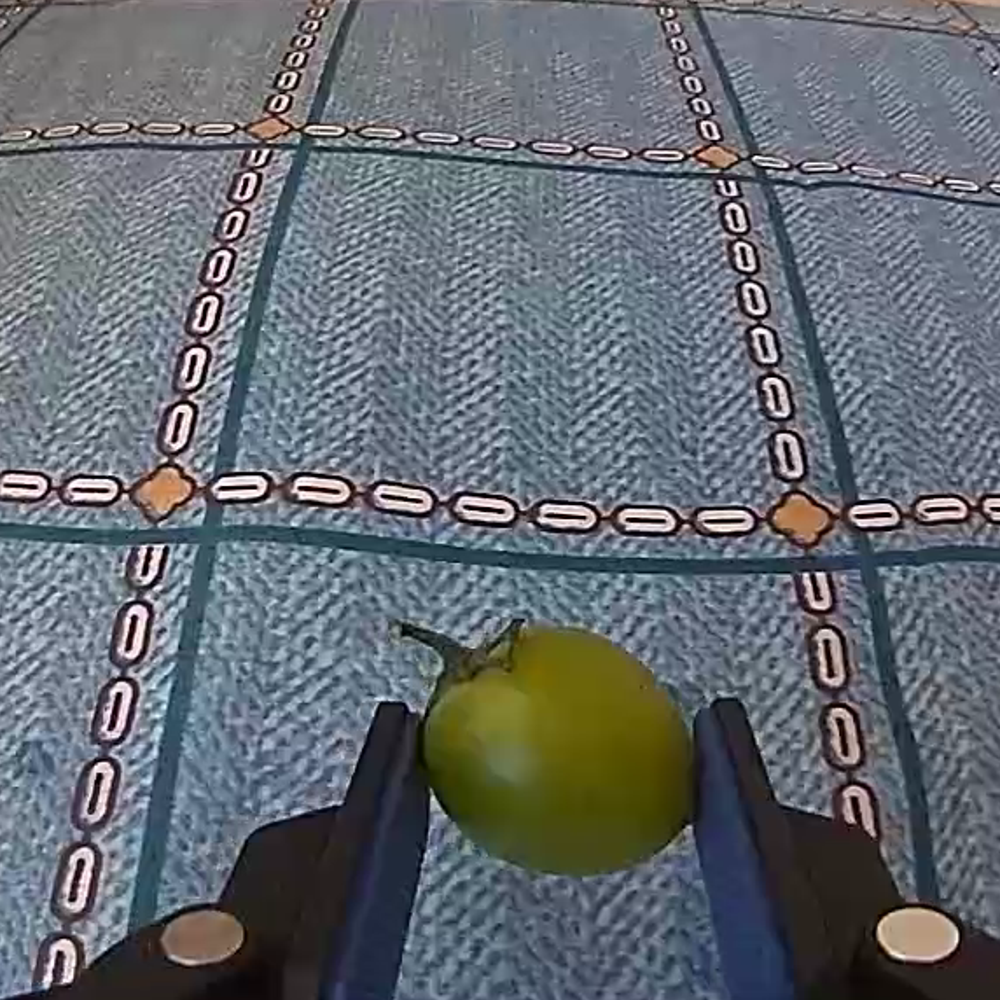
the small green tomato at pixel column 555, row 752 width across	2.9 centimetres
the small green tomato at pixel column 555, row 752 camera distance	10.9 centimetres
